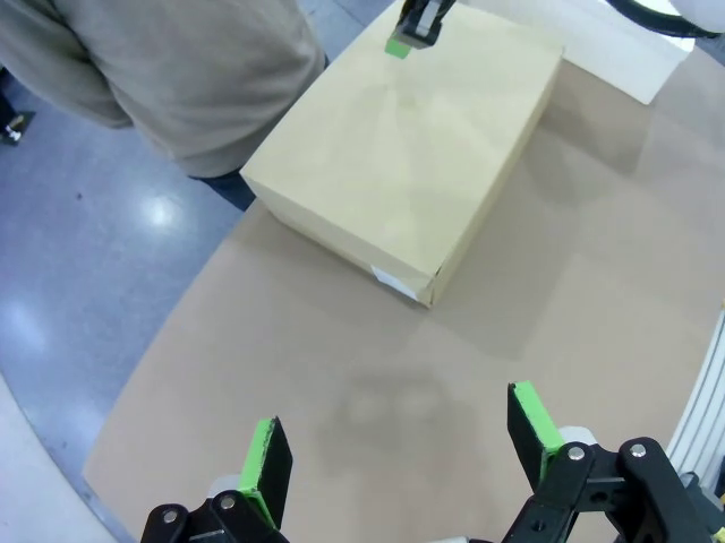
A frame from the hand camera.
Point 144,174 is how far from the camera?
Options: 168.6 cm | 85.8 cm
168.6 cm
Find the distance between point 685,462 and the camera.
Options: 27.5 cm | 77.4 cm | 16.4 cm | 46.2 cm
46.2 cm
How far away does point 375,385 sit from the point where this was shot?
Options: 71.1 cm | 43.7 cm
43.7 cm
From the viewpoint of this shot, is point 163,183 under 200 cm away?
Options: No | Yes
Yes
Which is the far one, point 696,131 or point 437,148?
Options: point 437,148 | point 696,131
point 696,131
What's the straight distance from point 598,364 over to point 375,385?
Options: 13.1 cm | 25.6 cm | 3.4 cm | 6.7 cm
25.6 cm
